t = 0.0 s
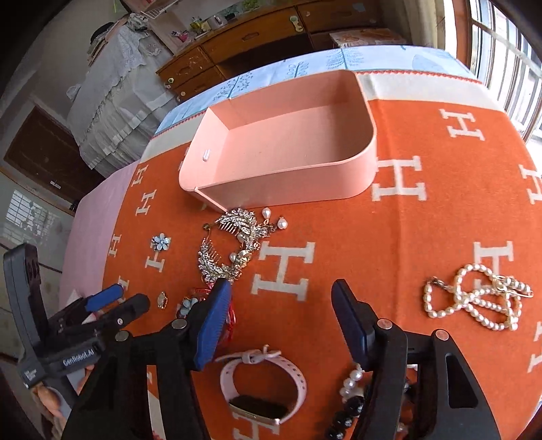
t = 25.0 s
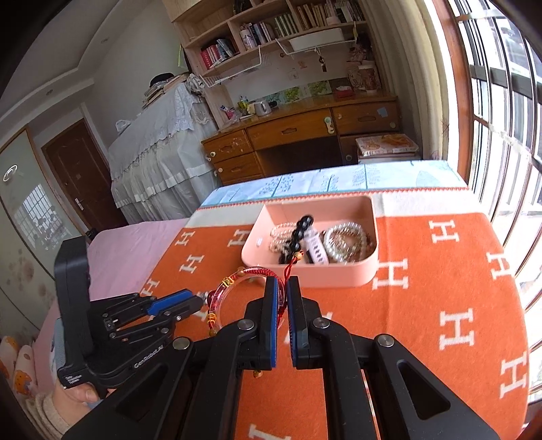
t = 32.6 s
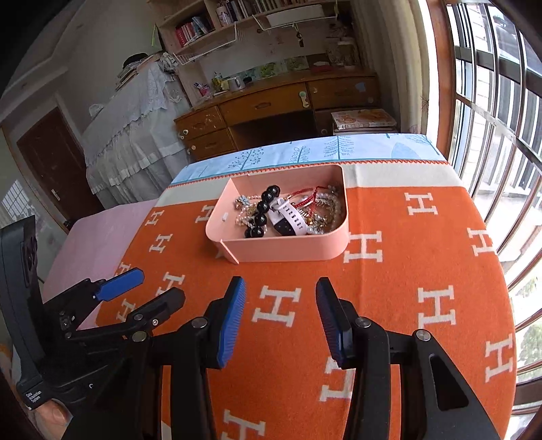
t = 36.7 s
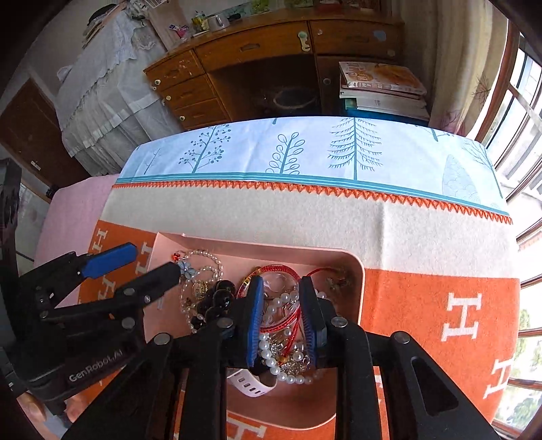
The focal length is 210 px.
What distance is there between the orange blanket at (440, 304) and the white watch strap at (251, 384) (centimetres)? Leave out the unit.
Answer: 16.4
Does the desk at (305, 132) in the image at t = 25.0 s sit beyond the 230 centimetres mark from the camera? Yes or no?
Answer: no
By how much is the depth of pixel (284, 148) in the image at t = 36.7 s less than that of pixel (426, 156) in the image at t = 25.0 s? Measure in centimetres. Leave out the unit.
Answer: 29.7
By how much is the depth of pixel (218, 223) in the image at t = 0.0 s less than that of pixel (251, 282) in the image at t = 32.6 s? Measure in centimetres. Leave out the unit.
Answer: 4.4
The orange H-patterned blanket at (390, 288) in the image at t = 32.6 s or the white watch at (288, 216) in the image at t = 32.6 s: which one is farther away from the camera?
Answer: white watch
